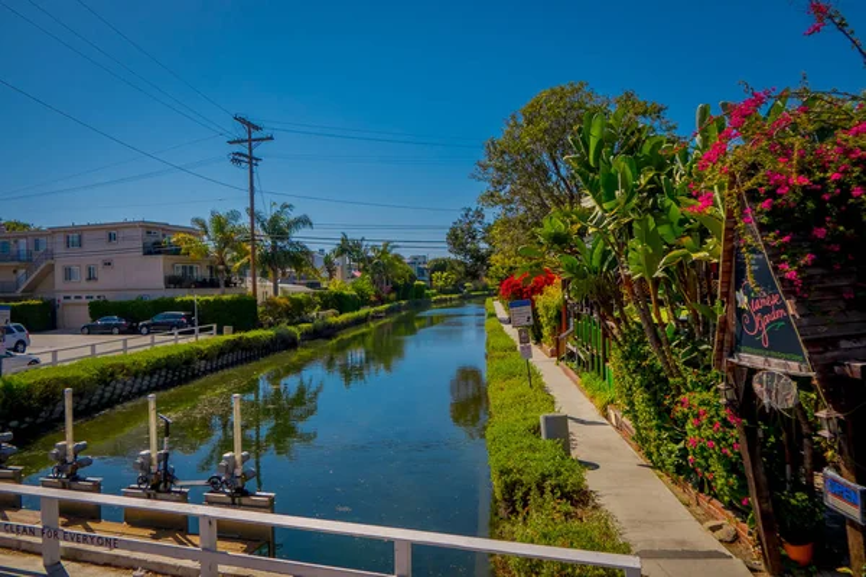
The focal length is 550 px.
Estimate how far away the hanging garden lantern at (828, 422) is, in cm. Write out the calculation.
Opposite edges: (828, 408), (828, 439)
Actual span ≈ 21.7 cm
Apparent span = 439 − 408 = 31 px
Distance from the camera = focal length × actual span ÷ apparent span = 550 × 21.7 ÷ 31 = 385.0 cm
